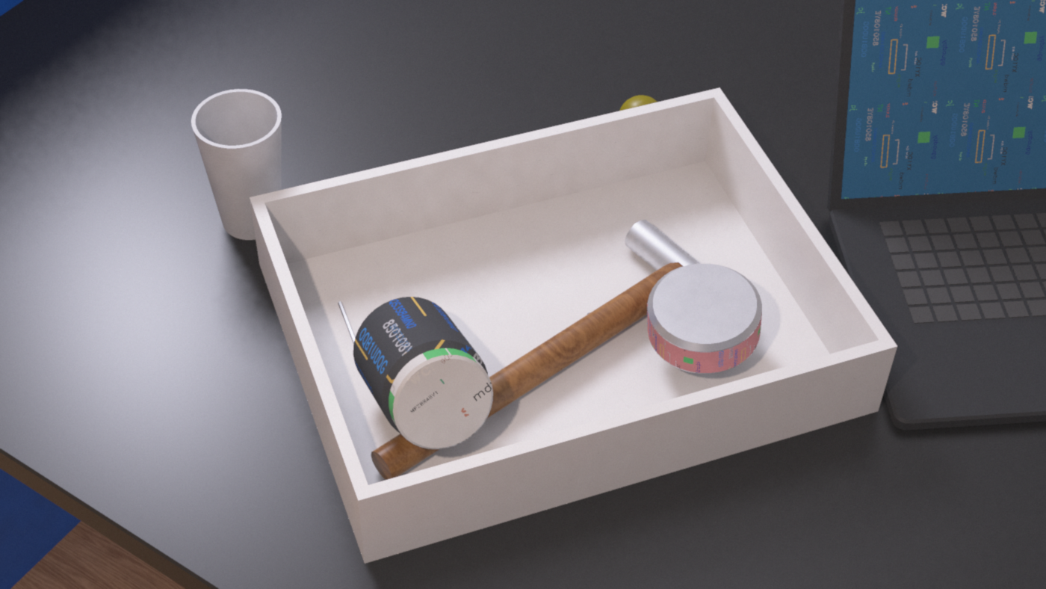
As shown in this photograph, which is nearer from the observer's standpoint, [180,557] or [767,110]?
[180,557]

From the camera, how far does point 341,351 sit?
1211 millimetres

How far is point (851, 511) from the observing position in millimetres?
1123

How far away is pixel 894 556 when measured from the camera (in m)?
1.10

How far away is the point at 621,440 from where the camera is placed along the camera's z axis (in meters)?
1.09

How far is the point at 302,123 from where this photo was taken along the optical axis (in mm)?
1390

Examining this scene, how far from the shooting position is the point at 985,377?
1194mm

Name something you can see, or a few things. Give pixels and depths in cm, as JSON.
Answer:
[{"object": "jar", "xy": [423, 373], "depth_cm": 106.9}, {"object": "can", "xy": [704, 318], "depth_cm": 116.4}]

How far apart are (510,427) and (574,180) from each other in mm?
255

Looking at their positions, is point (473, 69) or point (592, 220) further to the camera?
point (473, 69)

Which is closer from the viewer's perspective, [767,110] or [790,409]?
[790,409]

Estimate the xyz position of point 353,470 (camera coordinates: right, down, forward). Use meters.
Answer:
(-0.112, 0.117, 1.047)

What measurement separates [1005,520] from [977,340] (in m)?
0.16

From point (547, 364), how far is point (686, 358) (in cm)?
10.4

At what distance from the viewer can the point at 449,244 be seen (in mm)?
1290

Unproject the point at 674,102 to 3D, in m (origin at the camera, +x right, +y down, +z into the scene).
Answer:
(0.125, -0.158, 1.304)

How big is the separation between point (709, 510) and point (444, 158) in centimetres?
35.1

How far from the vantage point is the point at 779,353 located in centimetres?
121.8
